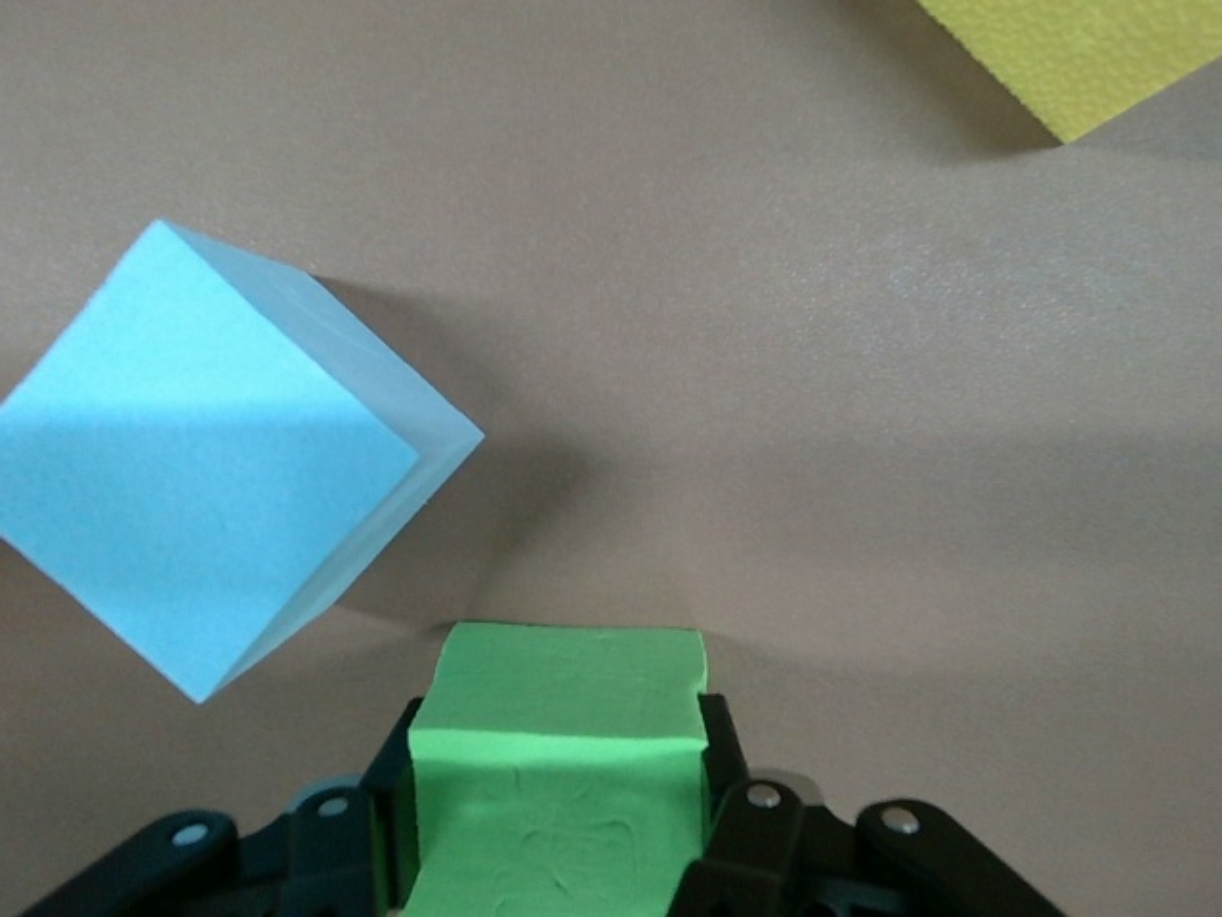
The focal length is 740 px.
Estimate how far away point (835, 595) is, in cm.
18.7
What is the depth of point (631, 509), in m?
0.185
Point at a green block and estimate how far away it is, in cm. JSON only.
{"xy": [564, 765], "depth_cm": 13.2}
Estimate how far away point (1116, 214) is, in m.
0.177
